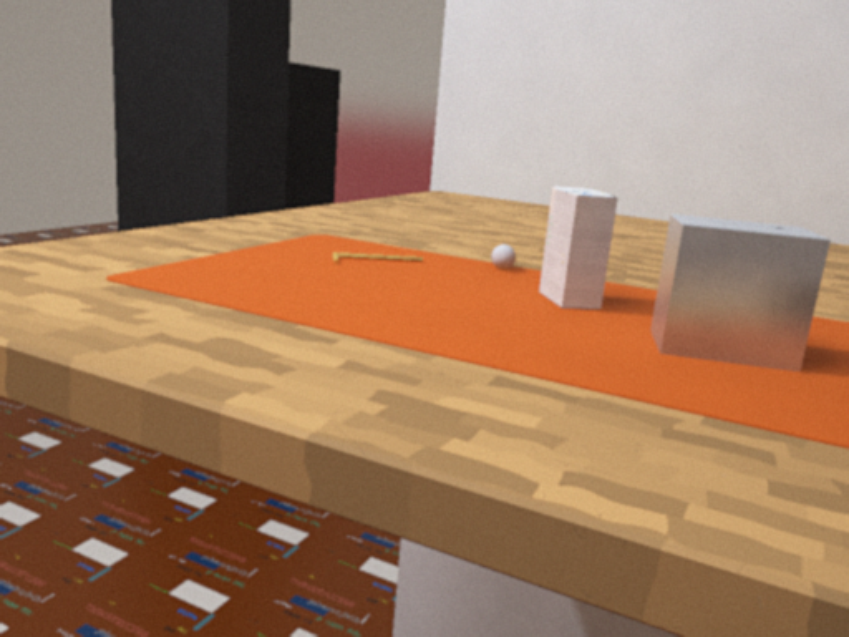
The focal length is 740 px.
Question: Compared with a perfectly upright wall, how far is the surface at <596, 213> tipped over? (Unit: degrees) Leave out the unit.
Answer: 0

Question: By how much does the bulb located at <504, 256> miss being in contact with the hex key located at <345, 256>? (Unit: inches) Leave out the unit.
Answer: 2.1

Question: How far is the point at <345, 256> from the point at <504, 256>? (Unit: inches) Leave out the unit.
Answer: 4.8

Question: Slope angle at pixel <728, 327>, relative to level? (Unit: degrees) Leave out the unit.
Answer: 90

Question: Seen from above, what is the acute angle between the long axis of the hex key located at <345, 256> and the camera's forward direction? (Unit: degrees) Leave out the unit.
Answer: 79

